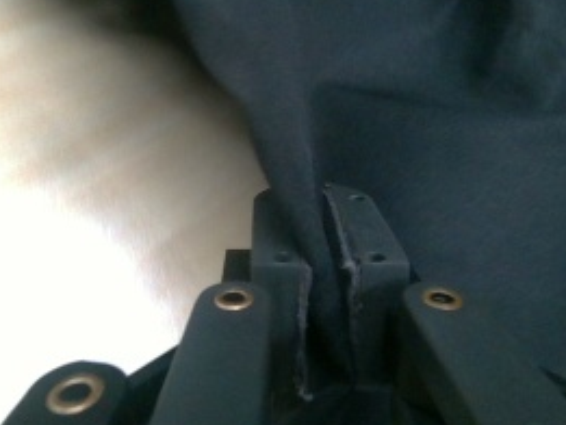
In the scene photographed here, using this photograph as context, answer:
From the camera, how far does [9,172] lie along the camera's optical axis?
0.373 feet

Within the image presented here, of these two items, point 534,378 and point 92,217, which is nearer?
point 534,378

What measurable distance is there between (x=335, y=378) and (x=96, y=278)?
0.194 ft

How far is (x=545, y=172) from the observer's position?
17.2 centimetres

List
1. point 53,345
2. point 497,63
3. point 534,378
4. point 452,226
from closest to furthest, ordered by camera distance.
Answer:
point 534,378 → point 53,345 → point 452,226 → point 497,63

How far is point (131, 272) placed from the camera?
111 millimetres

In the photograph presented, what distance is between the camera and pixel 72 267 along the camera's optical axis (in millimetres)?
107

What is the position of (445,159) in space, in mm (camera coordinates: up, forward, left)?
(18, 158, -54)

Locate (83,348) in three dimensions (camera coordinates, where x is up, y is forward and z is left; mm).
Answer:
(-29, 99, 43)

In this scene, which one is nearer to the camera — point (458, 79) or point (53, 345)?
point (53, 345)

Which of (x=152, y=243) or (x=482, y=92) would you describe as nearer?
(x=152, y=243)

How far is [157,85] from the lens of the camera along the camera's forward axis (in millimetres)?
140

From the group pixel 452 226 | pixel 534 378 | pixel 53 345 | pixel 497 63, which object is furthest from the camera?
pixel 497 63

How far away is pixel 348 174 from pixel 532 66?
109mm

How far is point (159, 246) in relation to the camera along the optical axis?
11.6 cm

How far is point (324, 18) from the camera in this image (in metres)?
0.167

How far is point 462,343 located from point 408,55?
0.137 metres

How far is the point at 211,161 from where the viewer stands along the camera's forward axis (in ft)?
0.417

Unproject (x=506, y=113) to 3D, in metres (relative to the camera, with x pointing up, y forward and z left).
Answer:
(0.037, 0.178, -0.083)

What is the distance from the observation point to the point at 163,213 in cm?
12.1

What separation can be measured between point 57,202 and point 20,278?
0.021 meters

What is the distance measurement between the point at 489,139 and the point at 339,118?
5.7cm

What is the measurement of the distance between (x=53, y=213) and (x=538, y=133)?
169 millimetres
